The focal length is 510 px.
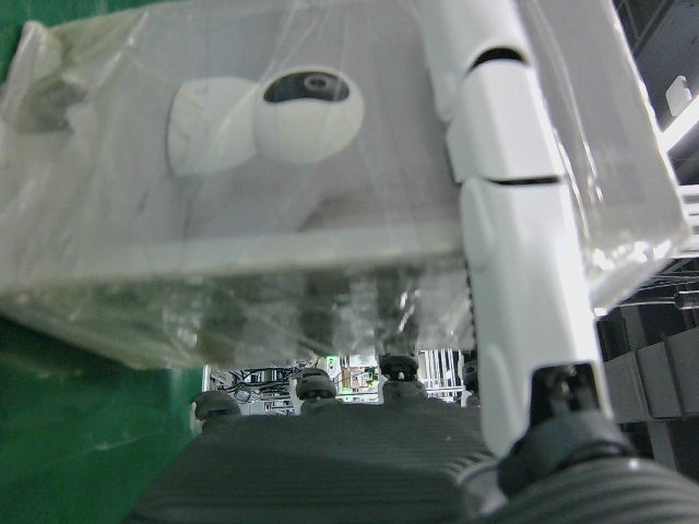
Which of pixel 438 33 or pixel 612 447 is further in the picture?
pixel 438 33

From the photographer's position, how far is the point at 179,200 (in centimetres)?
14.9

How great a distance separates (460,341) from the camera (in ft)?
0.789

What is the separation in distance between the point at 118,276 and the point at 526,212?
0.366ft

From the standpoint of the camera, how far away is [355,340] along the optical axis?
231 mm

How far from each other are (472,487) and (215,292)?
9.2cm

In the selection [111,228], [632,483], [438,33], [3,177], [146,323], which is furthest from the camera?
[3,177]

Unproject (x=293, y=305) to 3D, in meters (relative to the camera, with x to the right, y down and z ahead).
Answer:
(-0.020, 0.014, 0.175)

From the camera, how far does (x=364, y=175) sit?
14.4 cm

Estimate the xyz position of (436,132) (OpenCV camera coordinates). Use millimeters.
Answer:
(24, -38, 145)

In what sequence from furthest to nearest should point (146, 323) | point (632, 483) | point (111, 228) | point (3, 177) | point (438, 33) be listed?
1. point (3, 177)
2. point (146, 323)
3. point (111, 228)
4. point (438, 33)
5. point (632, 483)

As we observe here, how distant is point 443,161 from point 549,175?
35mm

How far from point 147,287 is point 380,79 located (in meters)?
0.094

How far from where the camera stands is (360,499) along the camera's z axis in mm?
133

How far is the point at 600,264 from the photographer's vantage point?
177 millimetres

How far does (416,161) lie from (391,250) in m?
0.027

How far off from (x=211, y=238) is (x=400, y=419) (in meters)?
0.096

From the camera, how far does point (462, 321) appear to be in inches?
8.03

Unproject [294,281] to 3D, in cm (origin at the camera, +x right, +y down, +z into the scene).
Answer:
(-1.7, 0.5, 15.0)

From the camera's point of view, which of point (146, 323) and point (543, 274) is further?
point (146, 323)

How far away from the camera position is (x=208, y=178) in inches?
5.96

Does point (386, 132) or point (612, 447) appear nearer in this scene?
point (612, 447)

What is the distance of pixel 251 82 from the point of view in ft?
0.524
